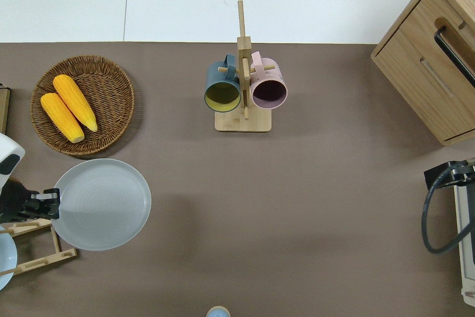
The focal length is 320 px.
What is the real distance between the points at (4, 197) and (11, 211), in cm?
3.1
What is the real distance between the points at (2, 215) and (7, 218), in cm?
1.3
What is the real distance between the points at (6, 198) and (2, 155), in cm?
7.0
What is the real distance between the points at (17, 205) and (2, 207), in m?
0.02
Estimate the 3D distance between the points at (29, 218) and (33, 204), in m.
0.07
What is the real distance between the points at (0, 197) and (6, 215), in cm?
3.5
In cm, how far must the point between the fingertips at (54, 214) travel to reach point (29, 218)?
5.4
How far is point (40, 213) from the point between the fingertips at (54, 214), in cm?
7.0
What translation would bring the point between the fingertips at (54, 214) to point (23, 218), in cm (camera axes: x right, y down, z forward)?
-0.7, -0.4, -7.1
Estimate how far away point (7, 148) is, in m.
0.43
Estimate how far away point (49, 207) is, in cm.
53.9
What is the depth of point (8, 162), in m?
0.43
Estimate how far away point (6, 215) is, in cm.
46.3
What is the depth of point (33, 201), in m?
0.50
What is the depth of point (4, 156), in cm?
42.5
